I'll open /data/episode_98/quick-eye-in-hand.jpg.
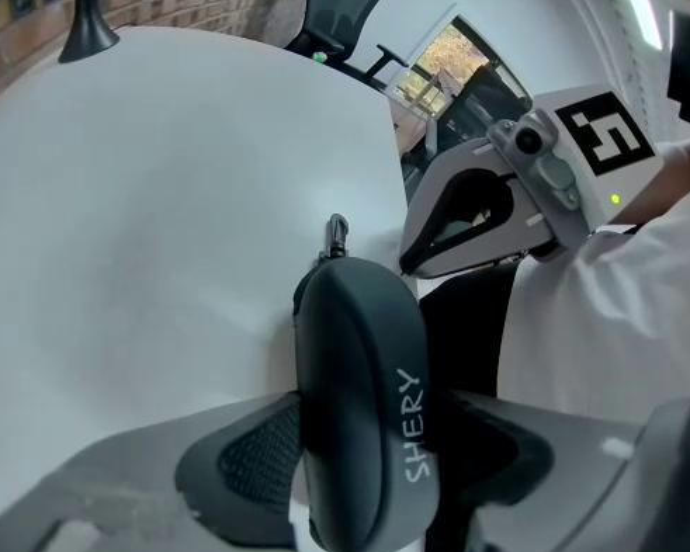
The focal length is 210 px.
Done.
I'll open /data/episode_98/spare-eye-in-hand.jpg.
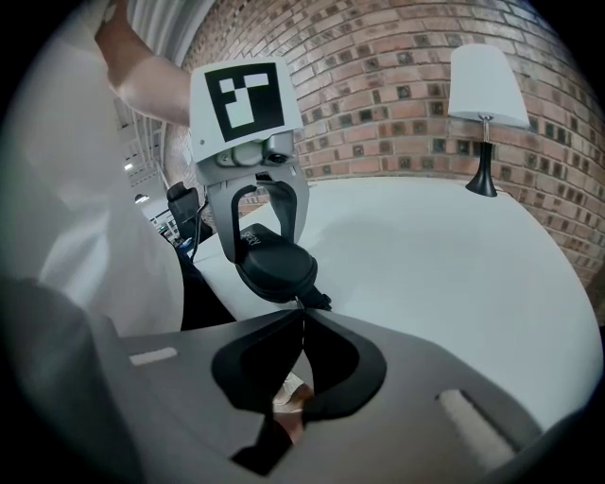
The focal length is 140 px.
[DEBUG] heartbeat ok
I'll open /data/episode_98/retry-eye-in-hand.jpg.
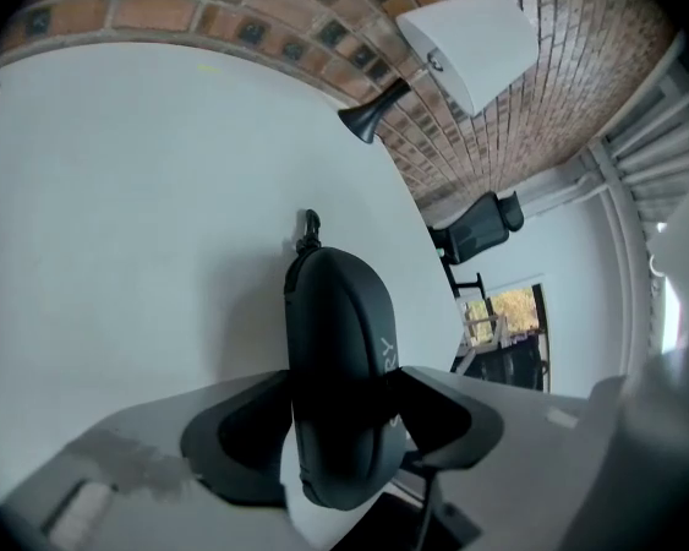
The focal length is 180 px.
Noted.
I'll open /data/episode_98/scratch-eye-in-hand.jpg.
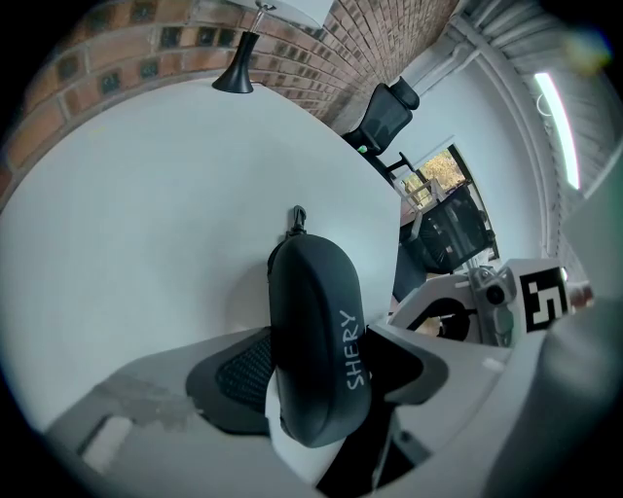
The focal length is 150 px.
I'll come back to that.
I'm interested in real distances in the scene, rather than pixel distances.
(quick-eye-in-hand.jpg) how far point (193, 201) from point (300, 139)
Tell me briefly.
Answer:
Looks like 12.2 cm.
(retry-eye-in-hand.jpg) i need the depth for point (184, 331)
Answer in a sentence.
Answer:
Point (184, 331) sits about 7.9 cm away.
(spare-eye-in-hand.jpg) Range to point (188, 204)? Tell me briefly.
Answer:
About 137.9 cm from the camera.
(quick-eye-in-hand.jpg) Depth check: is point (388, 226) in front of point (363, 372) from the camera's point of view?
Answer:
no
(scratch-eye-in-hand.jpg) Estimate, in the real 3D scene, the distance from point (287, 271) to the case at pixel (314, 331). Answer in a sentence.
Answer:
The distance is about 4.7 cm.
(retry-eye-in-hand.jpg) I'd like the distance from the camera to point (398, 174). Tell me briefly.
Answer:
37.9 cm.
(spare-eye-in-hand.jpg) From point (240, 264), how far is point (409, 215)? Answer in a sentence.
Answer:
The distance is about 28.5 cm.
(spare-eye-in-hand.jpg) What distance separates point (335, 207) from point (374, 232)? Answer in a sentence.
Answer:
My estimate is 14.1 cm.
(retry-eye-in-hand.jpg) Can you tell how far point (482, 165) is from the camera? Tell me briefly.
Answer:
92.3 cm.
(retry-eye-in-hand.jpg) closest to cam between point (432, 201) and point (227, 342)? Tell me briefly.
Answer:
Point (227, 342), by the look of it.
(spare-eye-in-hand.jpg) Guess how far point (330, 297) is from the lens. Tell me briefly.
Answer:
Approximately 14.3 cm.
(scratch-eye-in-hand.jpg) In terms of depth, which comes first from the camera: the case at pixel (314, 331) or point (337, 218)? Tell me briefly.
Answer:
Going with the case at pixel (314, 331).
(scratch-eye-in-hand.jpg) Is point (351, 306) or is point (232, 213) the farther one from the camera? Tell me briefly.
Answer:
Probably point (232, 213).
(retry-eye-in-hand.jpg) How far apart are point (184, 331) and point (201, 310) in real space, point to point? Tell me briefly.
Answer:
About 1.5 cm apart.
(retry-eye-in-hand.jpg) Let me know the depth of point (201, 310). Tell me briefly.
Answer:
8.9 cm.
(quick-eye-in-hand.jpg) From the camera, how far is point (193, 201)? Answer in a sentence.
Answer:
The camera is 12.8 cm from point (193, 201).
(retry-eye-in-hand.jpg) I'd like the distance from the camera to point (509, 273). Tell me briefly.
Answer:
About 193.4 cm.
